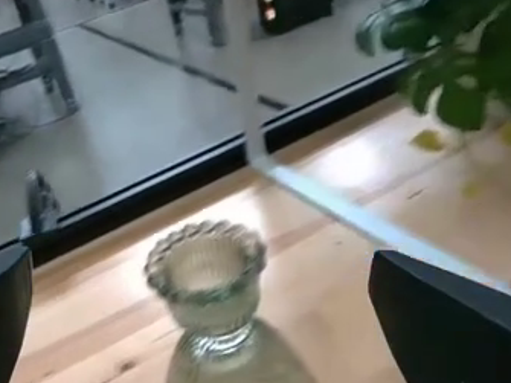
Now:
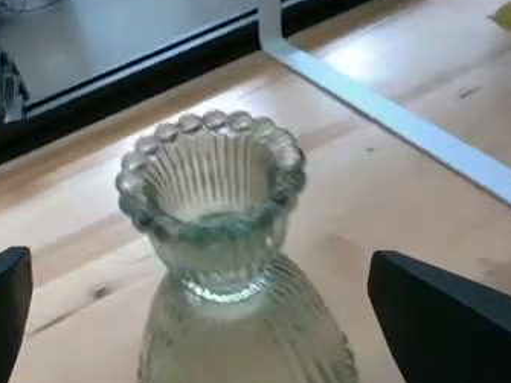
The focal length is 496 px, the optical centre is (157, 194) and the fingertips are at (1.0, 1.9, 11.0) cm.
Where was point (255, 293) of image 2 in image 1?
[246, 345]
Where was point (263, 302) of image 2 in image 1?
[253, 353]
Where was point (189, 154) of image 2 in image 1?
[192, 250]
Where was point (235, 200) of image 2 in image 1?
[222, 278]
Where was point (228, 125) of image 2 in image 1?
[215, 230]
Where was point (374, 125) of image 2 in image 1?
[341, 223]
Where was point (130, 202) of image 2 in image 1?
[154, 281]
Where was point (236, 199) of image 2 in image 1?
[222, 278]
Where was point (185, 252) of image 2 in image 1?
[191, 312]
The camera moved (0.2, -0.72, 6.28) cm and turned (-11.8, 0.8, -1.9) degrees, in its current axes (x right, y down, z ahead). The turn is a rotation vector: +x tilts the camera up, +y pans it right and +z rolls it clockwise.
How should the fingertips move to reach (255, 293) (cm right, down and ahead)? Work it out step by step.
Match in image 1: (246, 345)
Lens distortion: small
With the camera's turn undone = (246, 345) rotated by (11.8, -0.8, 1.9) degrees = (232, 241)
Shift in y = 241 - 293 = -52 px
Pixels from centre = 241 - 194 = 47 px
Depth = (focal length * move down - pixels from centre * move ahead) / shift = (496 * (-0.72) - 47 * 6.28) / (-52) = (-357.12 - 295.16) / (-52) = -652.28 / (-52) = 12.5 cm
Right of the camera = (x - centre x) * depth / focal length = (255 - 157) * 12.5 / 496 = 2.5 cm
Down from the camera = (y - centre y) * depth / focal length = (293 - 194) * 12.5 / 496 = 2.5 cm
Offset = (right, down, depth) - fingertips = (2.5, 2.5, 12.5) - (1.0, 1.9, 11.0) = (1.5, 0.6, 1.5) cm
Between the fingers? maybe
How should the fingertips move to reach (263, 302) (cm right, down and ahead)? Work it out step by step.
Match in image 1: (253, 353)
Lens distortion: small
With the camera's turn undone = (253, 353) rotated by (11.8, -0.8, 1.9) degrees = (238, 248)
Shift in y = 248 - 302 = -54 px
Pixels from centre = 248 - 194 = 54 px
Depth = (focal length * move down - pixels from centre * move ahead) / shift = (496 * (-0.72) - 54 * 6.28) / (-54) = (-357.12 - 339.12) / (-54) = -696.24 / (-54) = 12.9 cm
Right of the camera = (x - centre x) * depth / focal length = (263 - 157) * 12.9 / 496 = 2.8 cm
Down from the camera = (y - centre y) * depth / focal length = (302 - 194) * 12.9 / 496 = 2.8 cm
Offset = (right, down, depth) - fingertips = (2.8, 2.8, 12.9) - (1.0, 1.9, 11.0) = (1.8, 0.9, 1.9) cm
Between the fingers? no
